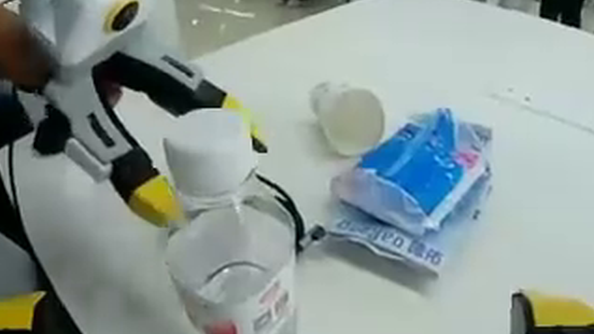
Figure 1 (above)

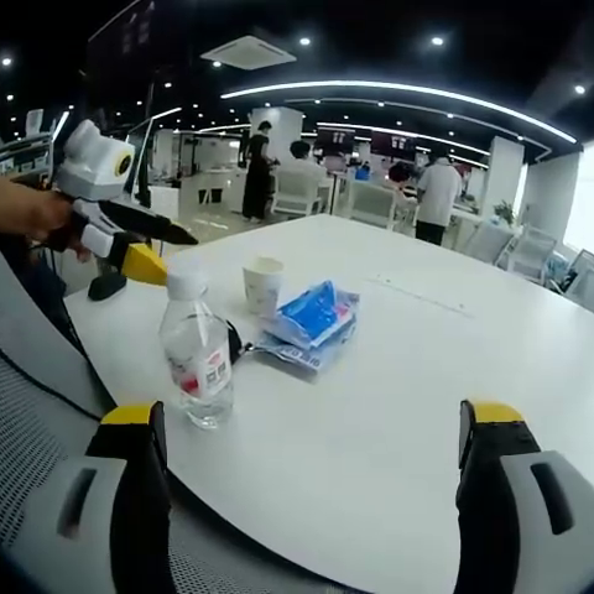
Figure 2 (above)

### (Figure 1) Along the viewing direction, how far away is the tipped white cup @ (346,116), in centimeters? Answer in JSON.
{"result_cm": 39.7}

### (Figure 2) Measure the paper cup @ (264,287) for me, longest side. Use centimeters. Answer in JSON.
{"result_cm": 10.1}

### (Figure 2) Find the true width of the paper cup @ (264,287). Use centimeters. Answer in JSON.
{"result_cm": 5.8}

